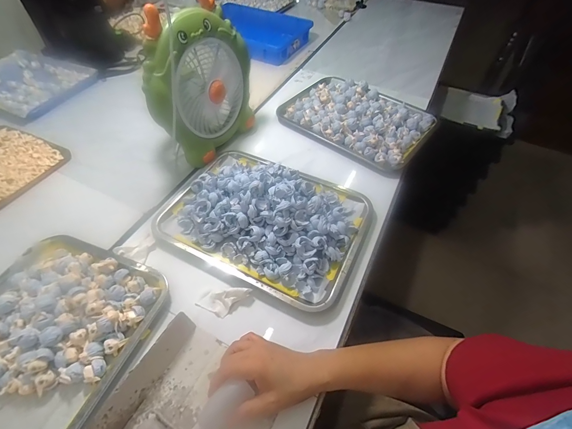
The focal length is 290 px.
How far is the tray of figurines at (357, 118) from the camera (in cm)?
73.1
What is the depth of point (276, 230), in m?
0.482
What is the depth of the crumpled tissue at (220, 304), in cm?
43.8
